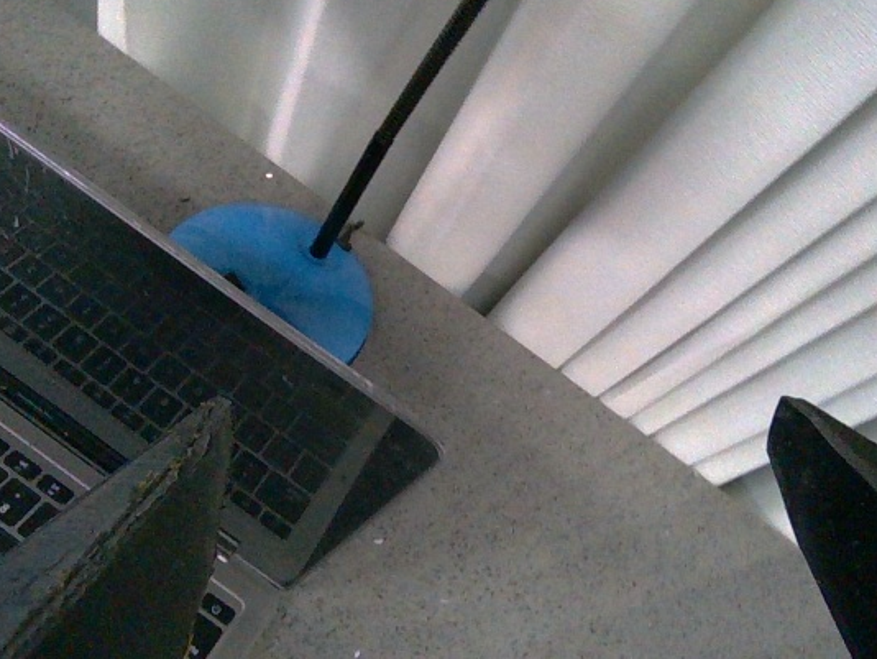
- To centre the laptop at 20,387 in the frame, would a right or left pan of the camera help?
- Left.
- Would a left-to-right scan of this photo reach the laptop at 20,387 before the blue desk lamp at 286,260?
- Yes.
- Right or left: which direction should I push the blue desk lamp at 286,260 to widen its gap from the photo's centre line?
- Left.
